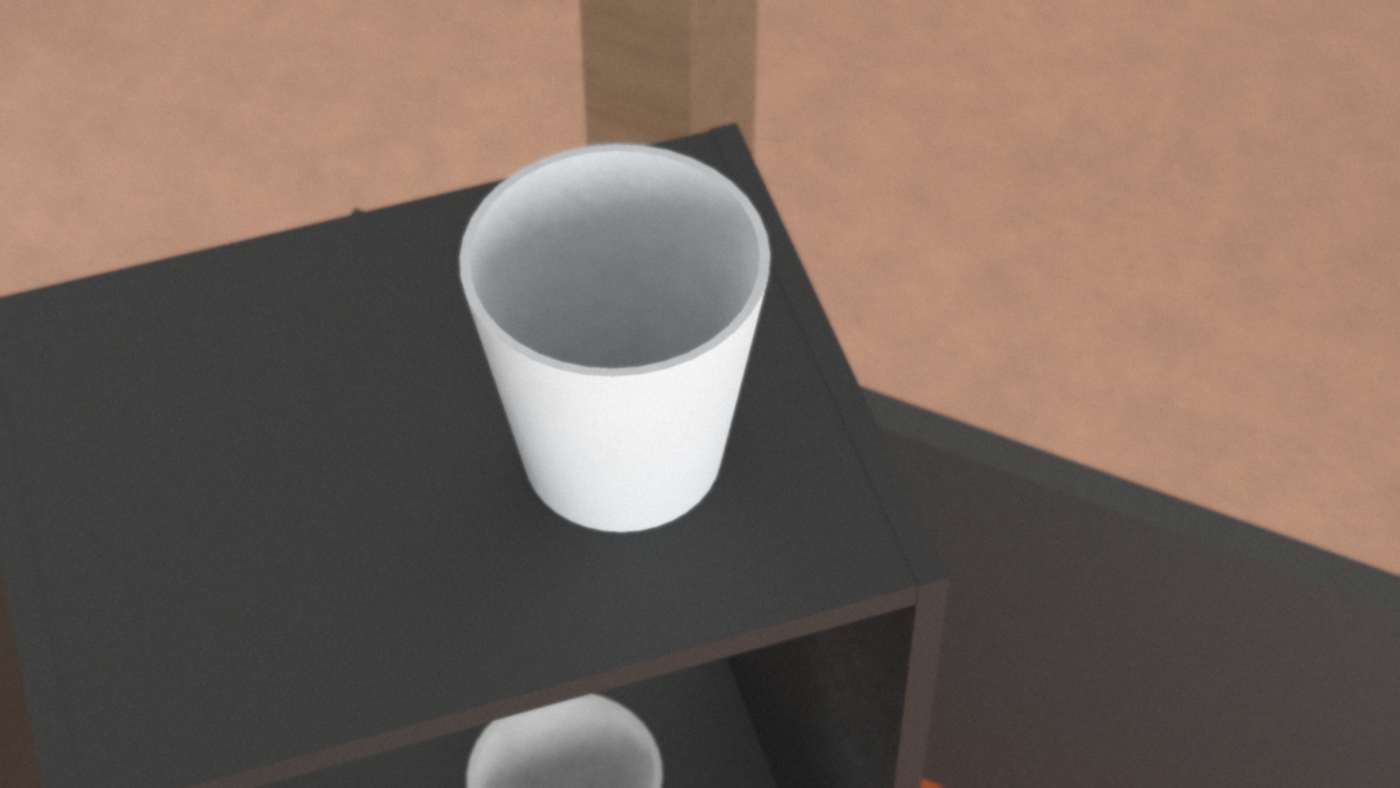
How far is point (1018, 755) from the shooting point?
139.6 centimetres

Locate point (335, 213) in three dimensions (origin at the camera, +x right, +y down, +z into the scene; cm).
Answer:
(-39.2, -19.4, 272.3)

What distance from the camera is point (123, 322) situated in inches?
33.49

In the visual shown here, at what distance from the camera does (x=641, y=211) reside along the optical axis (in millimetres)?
785

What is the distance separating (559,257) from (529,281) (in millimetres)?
12

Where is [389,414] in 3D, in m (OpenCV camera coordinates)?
(-0.101, 0.007, 0.826)

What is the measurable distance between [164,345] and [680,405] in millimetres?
204

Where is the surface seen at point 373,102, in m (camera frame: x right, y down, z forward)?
(-0.364, -0.325, 2.827)

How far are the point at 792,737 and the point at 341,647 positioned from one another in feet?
1.01

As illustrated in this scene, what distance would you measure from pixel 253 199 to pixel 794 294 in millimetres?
1955

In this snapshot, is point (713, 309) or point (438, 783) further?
point (438, 783)

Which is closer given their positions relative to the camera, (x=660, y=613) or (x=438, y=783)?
(x=660, y=613)

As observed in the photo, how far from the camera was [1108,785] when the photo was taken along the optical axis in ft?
4.53

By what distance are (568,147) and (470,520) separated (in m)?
2.01

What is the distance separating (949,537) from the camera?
127.3 cm

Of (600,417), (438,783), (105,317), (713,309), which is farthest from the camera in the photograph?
(438,783)

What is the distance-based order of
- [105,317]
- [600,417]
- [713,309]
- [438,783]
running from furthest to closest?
[438,783] → [105,317] → [713,309] → [600,417]

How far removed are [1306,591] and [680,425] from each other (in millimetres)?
528

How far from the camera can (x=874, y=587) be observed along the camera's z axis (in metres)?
0.78

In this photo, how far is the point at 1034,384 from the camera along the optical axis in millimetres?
2577

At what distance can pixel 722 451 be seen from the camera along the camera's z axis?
0.80m

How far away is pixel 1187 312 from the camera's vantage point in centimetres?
263.6
